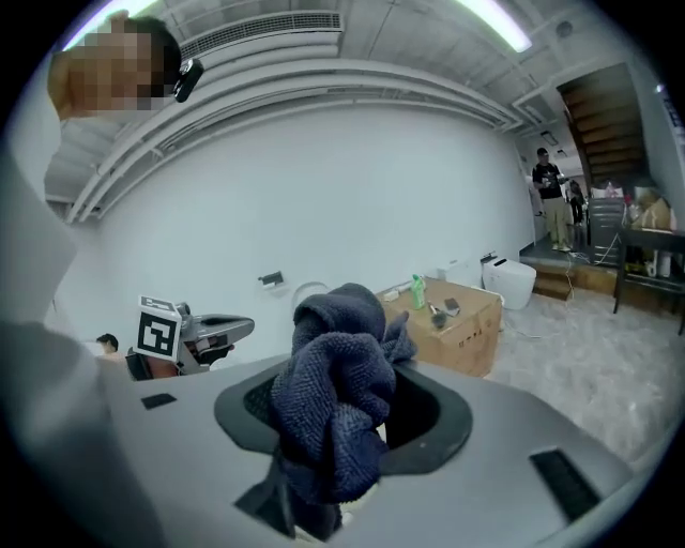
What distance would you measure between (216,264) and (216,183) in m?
0.697

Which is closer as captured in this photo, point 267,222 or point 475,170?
point 267,222

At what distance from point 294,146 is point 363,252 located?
109.3 cm

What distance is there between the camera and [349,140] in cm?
120.0

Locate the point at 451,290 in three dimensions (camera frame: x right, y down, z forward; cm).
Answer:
(77.9, 10.2, 105.8)

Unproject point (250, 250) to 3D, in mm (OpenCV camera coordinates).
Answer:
(-745, -206, 1197)

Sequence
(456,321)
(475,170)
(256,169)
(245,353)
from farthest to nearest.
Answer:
(475,170) > (245,353) > (256,169) > (456,321)

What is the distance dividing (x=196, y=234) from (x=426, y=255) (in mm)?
2104

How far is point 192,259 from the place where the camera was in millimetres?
1105

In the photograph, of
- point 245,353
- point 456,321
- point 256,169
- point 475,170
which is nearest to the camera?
point 456,321

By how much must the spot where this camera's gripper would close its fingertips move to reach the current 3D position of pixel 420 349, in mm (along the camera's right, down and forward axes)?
(434, 356, 716)

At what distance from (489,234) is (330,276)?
206.8 centimetres

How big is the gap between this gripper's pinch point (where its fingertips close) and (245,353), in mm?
1635

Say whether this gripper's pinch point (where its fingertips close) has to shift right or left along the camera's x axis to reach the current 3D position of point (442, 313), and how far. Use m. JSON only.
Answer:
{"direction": "right", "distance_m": 0.480}

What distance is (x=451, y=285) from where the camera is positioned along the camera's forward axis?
114.1 cm

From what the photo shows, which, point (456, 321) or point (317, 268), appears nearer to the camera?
point (456, 321)

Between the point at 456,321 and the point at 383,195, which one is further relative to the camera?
the point at 383,195

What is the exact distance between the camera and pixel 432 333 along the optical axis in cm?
70.2

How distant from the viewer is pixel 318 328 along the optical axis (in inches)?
3.30

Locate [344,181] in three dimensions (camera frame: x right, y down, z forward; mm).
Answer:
(2, -796, 1248)

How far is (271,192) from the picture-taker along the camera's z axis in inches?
45.71

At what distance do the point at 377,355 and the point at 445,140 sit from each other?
7.712ft

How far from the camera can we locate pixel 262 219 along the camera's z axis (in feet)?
3.876

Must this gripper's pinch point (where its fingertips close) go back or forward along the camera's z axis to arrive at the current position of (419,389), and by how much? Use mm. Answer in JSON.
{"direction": "back", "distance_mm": 41}

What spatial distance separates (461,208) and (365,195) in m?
1.143

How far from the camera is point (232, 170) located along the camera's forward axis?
1.070 m

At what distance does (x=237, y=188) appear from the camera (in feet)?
3.620
